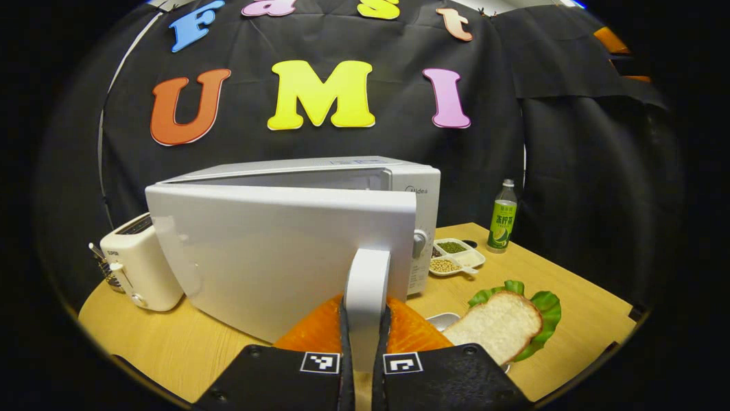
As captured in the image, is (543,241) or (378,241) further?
(543,241)

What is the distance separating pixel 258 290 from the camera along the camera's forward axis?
0.165 metres

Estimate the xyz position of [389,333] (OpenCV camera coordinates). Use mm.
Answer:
(11, 70, 89)

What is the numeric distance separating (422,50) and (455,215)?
30.07 inches

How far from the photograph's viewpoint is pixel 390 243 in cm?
13.3

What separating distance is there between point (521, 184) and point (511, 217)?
518mm

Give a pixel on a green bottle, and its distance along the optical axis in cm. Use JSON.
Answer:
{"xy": [501, 215], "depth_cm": 44.5}

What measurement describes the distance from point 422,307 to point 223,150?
0.685m

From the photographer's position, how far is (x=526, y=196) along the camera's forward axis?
0.781 metres

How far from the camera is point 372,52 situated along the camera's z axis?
2.024ft

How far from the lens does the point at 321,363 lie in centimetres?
6.1

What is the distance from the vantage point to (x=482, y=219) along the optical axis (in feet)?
2.654

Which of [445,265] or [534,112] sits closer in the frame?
[445,265]

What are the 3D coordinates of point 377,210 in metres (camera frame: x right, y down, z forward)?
(0.007, 0.004, 0.128)

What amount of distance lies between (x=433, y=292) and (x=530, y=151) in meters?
0.825

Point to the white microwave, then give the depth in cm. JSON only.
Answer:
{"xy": [420, 182], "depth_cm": 26.8}

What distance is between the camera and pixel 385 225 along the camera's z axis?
0.130m

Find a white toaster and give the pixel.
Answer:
[136, 264]

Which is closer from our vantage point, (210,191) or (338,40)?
(210,191)

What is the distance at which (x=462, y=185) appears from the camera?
76.1 cm

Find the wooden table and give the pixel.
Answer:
(575, 301)
